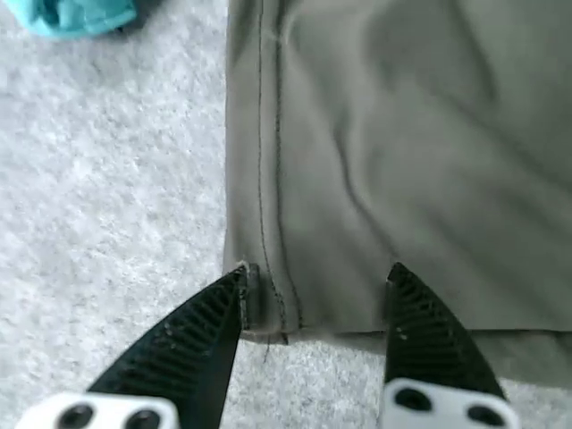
In camera coordinates, the spot at pixel column 351, row 31 has a depth of 13.9 cm.
From the viewpoint of this photo, the spot at pixel column 149, row 189 is 16.8 cm away.
The spot at pixel column 99, row 13 lies at roughly 14.8 cm from the camera.
The z-distance from the camera to the spot at pixel column 129, row 13 is 15.3 cm.
Seen from the camera, the spot at pixel column 180, row 90 lies at a depth of 16.1 cm.
From the viewpoint of this photo, the spot at pixel column 128, row 70 is 16.2 cm away.
From the spot at pixel column 129, row 13 to the spot at pixel column 149, row 189 it is 6.7 cm.
